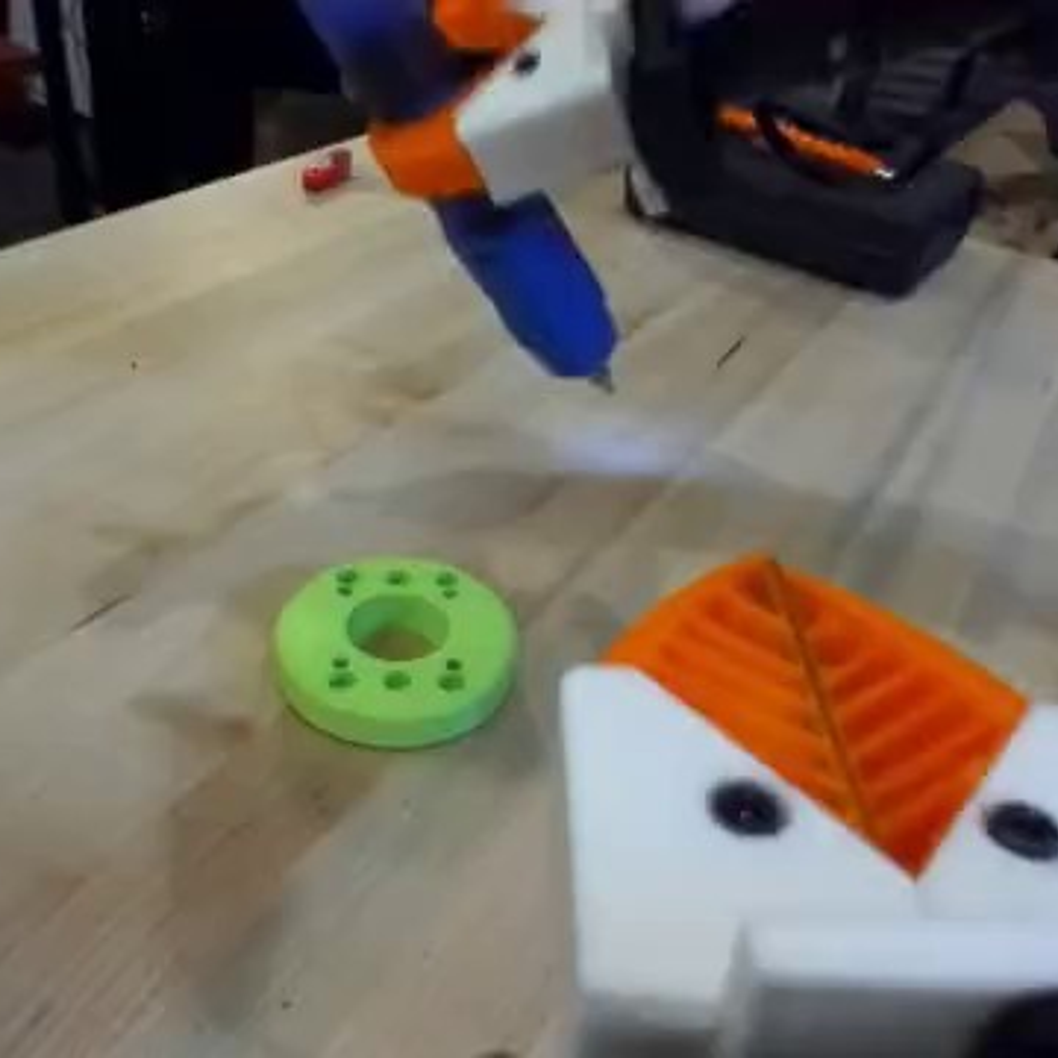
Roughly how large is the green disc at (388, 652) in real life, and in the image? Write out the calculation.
True size ≈ 8.7 cm
Endpoints: (274, 652), (515, 652)
Size in the image = 515 - 274 = 241 px
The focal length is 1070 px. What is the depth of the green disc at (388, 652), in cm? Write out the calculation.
Distance from the camera = focal length * true size / size in the image = 1070 * 8.7 / 241 = 38.6 cm
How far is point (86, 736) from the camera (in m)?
0.370
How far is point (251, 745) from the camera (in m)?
0.373
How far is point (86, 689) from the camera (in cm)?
38.6
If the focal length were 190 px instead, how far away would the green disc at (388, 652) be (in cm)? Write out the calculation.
Distance from the camera = focal length * true size / size in the image = 190 * 8.7 / 241 = 6.9 cm
